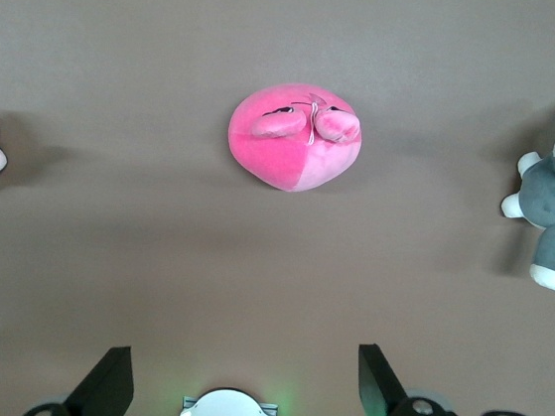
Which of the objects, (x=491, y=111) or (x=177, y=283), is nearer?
(x=491, y=111)

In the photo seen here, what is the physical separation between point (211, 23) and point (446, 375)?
749 millimetres

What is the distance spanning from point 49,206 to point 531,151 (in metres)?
0.81

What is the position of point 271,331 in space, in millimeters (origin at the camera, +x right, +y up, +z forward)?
(-11, -227, 707)

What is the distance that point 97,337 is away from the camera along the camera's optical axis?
71.1 centimetres

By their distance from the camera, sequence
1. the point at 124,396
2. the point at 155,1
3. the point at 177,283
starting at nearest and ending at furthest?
the point at 124,396
the point at 155,1
the point at 177,283

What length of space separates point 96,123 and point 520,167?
690mm

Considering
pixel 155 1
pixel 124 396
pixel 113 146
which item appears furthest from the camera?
pixel 113 146

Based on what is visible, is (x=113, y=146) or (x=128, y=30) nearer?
(x=128, y=30)

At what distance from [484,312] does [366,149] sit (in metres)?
0.37

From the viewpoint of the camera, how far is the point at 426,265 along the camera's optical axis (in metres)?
0.68

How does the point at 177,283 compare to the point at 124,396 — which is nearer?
the point at 124,396

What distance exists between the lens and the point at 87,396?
0.11 metres

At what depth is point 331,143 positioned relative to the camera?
49.0 cm

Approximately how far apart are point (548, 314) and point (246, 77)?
0.68 meters

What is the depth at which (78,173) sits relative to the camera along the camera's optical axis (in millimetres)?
638

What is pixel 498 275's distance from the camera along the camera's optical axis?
2.231 feet

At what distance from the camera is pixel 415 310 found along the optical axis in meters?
0.70

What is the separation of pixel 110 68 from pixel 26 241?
13.37 inches

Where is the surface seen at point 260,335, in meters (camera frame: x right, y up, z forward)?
(-0.031, -0.236, 0.709)

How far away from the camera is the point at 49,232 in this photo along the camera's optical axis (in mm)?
662

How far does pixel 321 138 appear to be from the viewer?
1.582 ft

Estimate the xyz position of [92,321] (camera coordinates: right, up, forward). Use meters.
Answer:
(-0.343, -0.211, 0.703)
